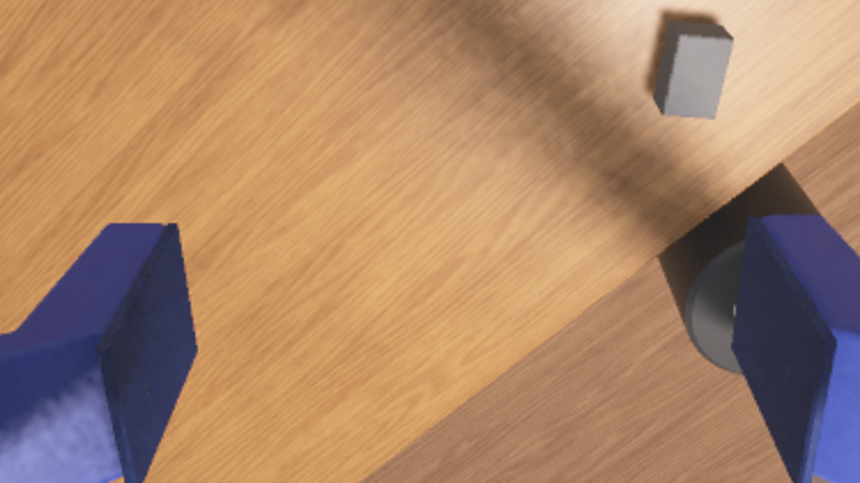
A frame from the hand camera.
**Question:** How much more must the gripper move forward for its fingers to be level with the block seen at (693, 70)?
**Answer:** roughly 27.4 cm

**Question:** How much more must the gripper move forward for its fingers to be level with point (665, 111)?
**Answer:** roughly 27.5 cm

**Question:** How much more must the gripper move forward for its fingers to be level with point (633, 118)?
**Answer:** roughly 29.5 cm

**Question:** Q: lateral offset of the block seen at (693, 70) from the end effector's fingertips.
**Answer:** right by 10.5 cm

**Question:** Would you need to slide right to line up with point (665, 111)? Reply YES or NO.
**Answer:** YES

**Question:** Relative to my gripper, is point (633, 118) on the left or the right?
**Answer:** right

